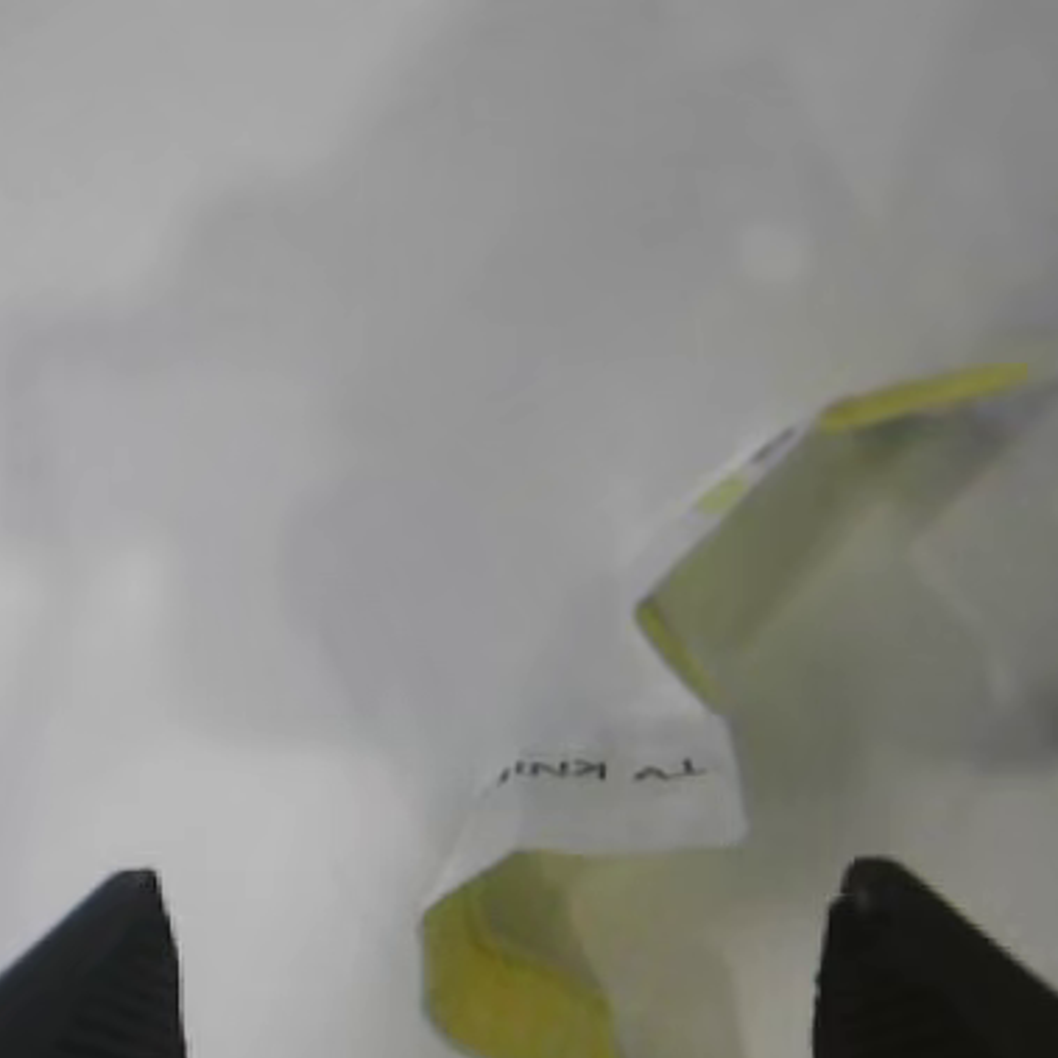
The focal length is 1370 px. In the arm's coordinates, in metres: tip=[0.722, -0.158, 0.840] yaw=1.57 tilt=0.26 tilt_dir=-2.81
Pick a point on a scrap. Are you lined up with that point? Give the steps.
Scrap: pixel (626, 791)
Spot straight below the gripper: (512, 771)
Gap right in the image ≈ 0.013 m
Gap up in the image ≈ -0.003 m
Image right, in the arm's axes = (cos(yaw), sin(yaw)) = (cos(1.57), sin(1.57)) = (0.001, 1.000)
Image up, in the arm's axes = (-sin(yaw), cos(yaw)) = (-1.000, 0.001)
Move = gap right × image right + gap up × image up = 0.013 × (0.001, 1.000) + (-0.003) × (-1.000, 0.001) = (0.003, 0.013) m
New position = tip + move = (0.722, -0.158) + (0.003, 0.013) = (0.725, -0.145) m
Length of the move = √(0.003² + 0.013²) = 0.013 m
Lined up (within 0.02 m)? 0.013 < 0.02, so yes
